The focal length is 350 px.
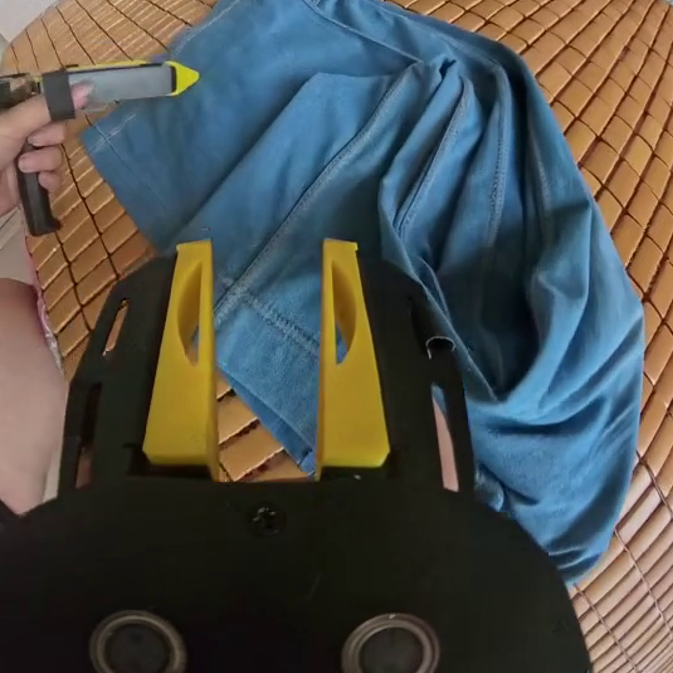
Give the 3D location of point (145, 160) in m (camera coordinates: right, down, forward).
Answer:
(-0.149, -0.134, 0.225)

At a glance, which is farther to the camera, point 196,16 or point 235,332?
point 196,16

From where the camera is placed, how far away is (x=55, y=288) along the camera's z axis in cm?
23.1

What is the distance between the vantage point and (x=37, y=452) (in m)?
0.234

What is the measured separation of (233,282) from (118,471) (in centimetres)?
15.9

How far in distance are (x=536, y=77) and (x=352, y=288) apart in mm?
287

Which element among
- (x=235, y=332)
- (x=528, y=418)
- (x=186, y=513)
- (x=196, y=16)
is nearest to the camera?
(x=186, y=513)

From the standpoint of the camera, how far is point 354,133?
206 mm

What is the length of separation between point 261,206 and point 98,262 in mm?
143

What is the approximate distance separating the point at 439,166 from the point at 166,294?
0.579ft

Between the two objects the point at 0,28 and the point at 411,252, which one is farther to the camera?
the point at 0,28

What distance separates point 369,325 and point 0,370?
320 mm

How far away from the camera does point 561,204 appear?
176 millimetres

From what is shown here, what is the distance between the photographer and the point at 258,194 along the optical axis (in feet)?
0.674

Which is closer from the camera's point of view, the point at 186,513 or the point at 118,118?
the point at 186,513

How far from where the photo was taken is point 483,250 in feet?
0.625

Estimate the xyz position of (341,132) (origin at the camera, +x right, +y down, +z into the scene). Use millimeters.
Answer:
(7, -131, 206)

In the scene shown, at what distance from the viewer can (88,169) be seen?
9.64 inches

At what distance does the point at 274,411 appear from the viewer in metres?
0.200

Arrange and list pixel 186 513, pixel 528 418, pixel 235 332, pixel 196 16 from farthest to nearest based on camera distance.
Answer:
pixel 196 16, pixel 235 332, pixel 528 418, pixel 186 513

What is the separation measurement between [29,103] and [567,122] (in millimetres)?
386

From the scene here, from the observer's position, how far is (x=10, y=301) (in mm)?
245

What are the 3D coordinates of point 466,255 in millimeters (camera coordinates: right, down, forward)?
(74, -42, 192)
